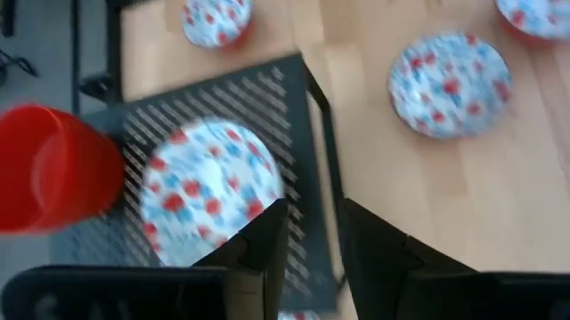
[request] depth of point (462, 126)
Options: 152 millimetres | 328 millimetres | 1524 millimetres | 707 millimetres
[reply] 328 millimetres
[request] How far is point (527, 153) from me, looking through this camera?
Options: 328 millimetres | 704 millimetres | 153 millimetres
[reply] 328 millimetres
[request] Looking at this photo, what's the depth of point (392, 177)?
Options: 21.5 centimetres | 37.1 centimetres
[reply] 37.1 centimetres
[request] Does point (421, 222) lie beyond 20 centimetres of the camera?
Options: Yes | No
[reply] Yes
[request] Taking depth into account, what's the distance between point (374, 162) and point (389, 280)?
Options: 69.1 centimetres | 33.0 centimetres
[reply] 33.0 centimetres
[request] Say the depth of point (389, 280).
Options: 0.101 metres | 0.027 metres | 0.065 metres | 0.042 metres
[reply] 0.065 metres
